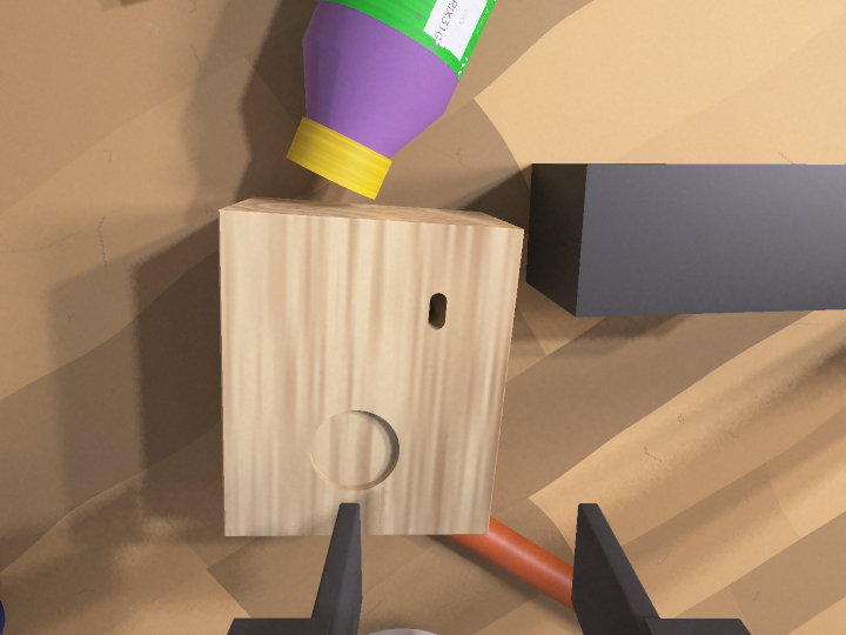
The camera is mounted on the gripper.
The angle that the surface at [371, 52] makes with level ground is 7°.
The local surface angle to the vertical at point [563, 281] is 0°.
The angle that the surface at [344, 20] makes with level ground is 33°.
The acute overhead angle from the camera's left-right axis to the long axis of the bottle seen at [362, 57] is 64°.
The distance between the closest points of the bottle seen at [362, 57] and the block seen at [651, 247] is 3.9 centimeters.
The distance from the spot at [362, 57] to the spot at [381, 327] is 7.2 centimeters.
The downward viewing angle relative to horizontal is 73°.
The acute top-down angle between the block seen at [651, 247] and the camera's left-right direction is 0°.
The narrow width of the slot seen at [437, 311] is 0.5 centimeters.
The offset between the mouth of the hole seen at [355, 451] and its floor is 0.3 centimeters.
